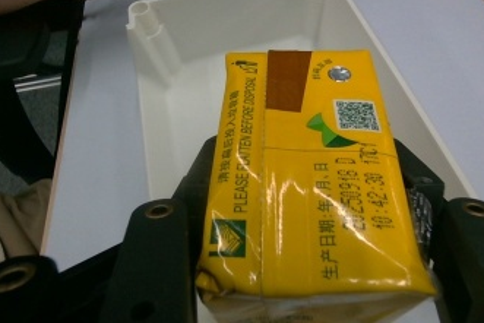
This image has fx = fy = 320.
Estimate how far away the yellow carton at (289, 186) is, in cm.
7.4
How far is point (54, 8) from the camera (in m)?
0.353
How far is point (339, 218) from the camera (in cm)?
6.9
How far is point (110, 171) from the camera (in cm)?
29.5
